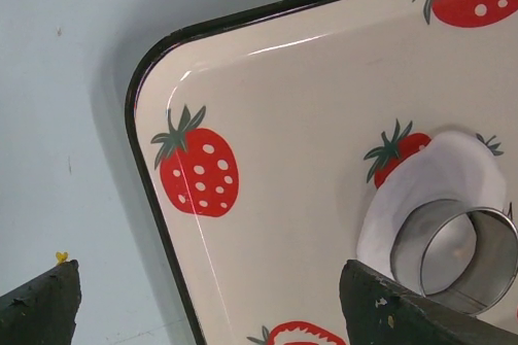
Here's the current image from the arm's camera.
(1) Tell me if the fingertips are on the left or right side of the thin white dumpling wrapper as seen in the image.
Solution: Left.
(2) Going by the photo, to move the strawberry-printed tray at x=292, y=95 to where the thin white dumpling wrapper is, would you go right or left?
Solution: Right.
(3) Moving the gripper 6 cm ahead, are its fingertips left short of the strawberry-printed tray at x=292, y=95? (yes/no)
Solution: Yes.
